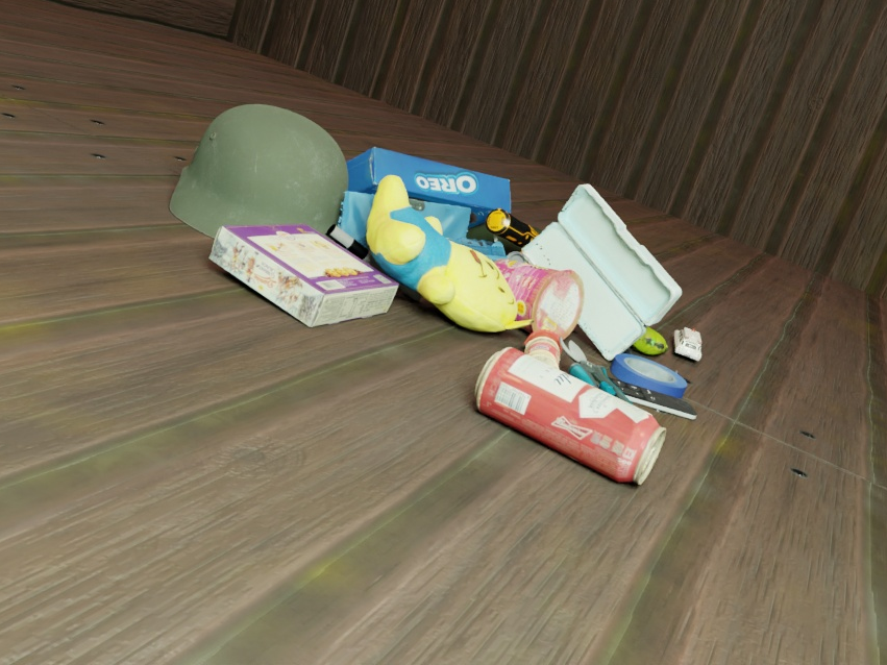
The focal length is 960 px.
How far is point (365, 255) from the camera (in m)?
1.12
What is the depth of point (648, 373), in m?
1.16
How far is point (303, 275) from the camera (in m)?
1.01
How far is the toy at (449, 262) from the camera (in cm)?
111.1
